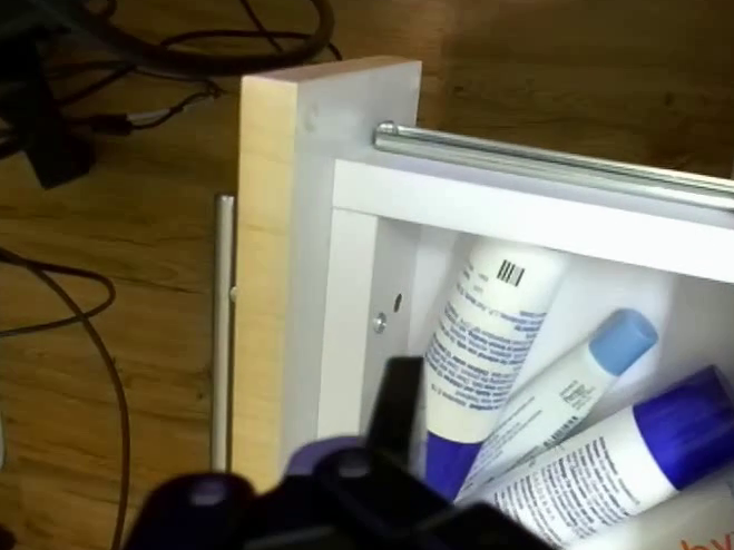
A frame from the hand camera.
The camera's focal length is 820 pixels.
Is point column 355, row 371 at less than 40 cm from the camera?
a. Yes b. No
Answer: a.
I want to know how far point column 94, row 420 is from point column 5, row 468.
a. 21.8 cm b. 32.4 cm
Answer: a.
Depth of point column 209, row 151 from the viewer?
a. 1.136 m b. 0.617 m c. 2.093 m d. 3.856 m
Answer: a.
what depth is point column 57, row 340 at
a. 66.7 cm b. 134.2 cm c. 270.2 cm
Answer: b.
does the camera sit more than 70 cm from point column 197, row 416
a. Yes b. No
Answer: a.
